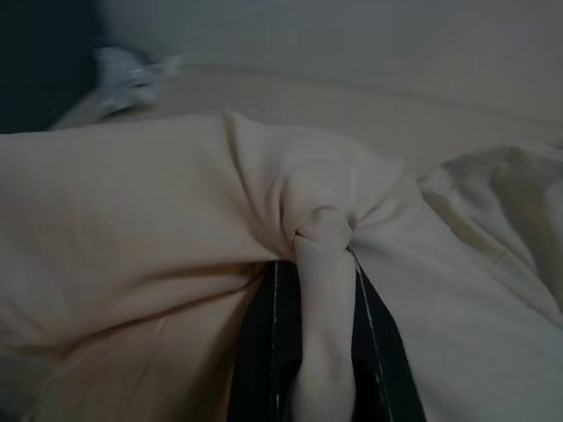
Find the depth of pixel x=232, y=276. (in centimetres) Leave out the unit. 10.2
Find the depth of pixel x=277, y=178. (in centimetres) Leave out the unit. 10.7
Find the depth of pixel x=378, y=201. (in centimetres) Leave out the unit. 13.5
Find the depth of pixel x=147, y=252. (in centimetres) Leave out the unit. 10.0
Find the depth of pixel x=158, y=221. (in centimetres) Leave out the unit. 10.5
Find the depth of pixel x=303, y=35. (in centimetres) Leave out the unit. 86.3
